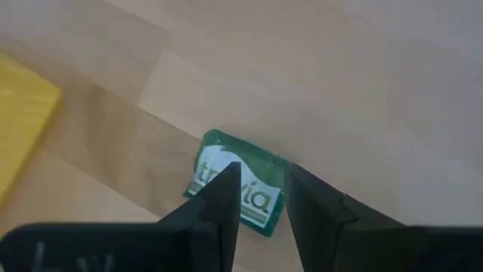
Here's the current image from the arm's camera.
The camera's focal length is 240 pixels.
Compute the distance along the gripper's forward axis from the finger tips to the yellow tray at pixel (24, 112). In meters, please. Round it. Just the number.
0.04
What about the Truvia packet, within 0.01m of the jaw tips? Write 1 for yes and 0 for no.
0
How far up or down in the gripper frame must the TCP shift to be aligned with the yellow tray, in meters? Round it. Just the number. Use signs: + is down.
-0.02
